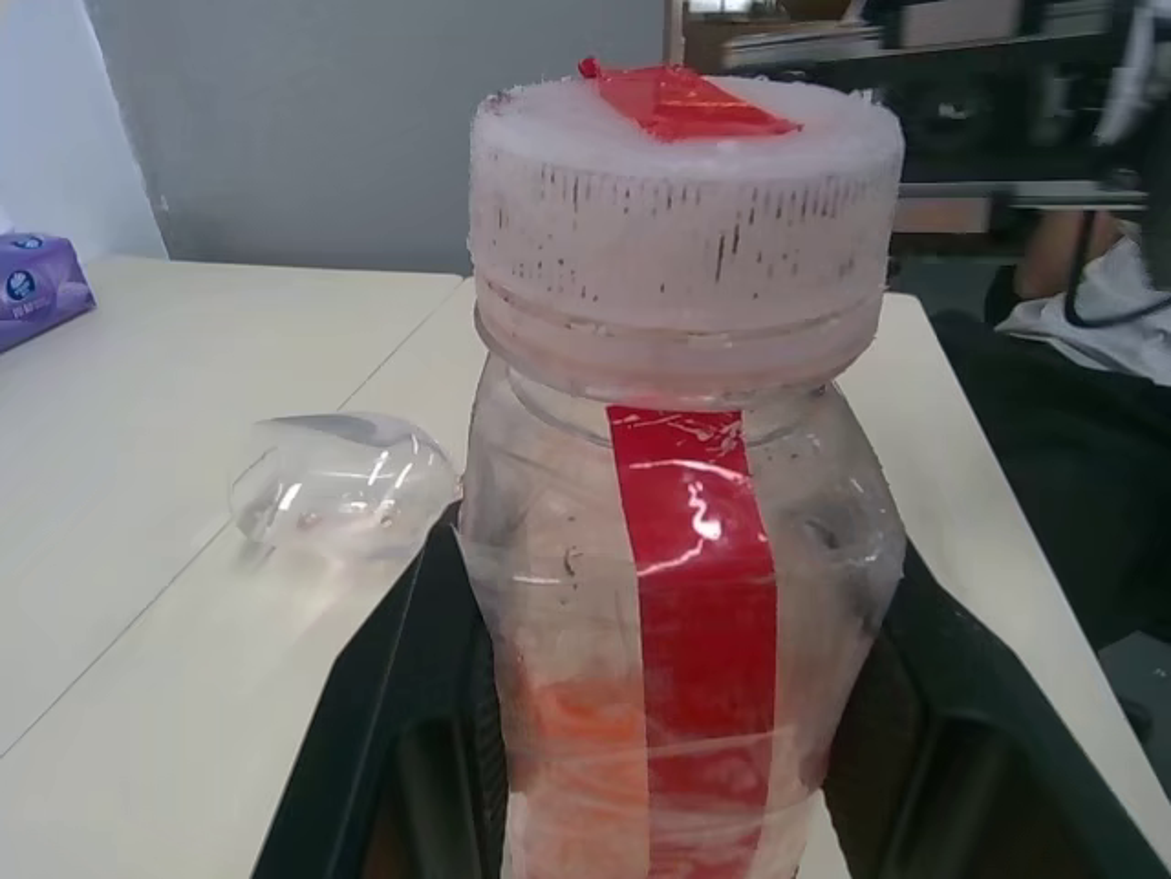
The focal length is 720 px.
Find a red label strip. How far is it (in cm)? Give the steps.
Pixel: (688, 499)
Edge pixels: (642, 645), (777, 633)
Size in the image = √((777 - 642)² + (645 - 633)²) = 136 px
Real size ≈ 1.1 cm
Distance = focal length × real size / size in the image = 720 × 1.1 / 136 = 5.8 cm
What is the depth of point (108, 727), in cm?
25.1
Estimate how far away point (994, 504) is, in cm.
34.5
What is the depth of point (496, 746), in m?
0.067
